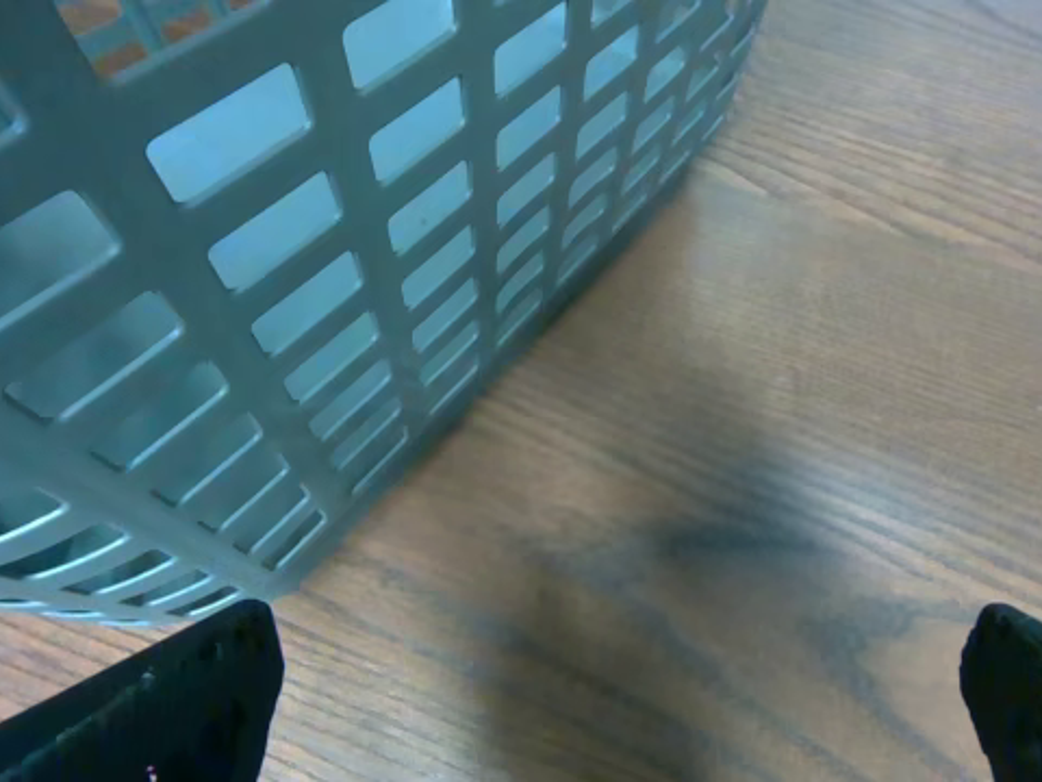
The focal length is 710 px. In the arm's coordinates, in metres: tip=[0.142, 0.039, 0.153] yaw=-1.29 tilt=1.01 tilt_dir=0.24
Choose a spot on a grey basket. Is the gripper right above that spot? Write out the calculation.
Grey basket: pixel (209, 313)
Going straight down, the gripper lands at: (578, 747)
Error right in the image ~ -0.072 m
Error up in the image ~ 0.056 m
Image right, in the arm's axes = (cos(yaw), sin(yaw)) = (cos(-1.29), sin(-1.29)) = (0.277, -0.961)
Image up, in the arm's axes = (-sin(yaw), cos(yaw)) = (0.961, 0.277)
Move = error right * image right + error up * image up = -0.072 * (0.277, -0.961) + 0.056 * (0.961, 0.277) = (0.034, 0.085) m
New position = tip + move = (0.142, 0.039) + (0.034, 0.085) = (0.176, 0.124) m
Length of the move = sqrt(0.034**2 + 0.085**2) = 0.092 m
Lined up (within 0.02 m)? 0.092 >= 0.02, so no
